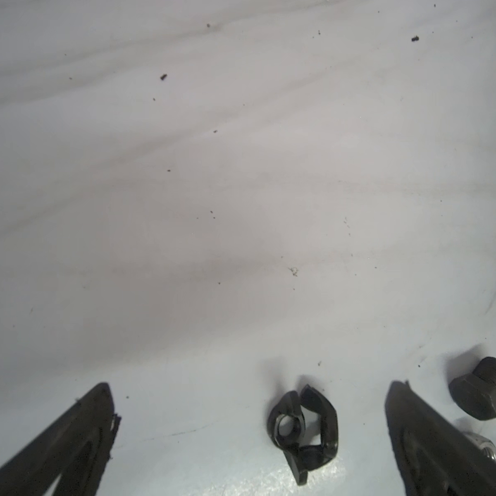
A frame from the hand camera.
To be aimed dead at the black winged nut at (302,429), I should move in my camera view down.
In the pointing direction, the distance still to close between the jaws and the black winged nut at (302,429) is one inch.
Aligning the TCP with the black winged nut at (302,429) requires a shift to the right.
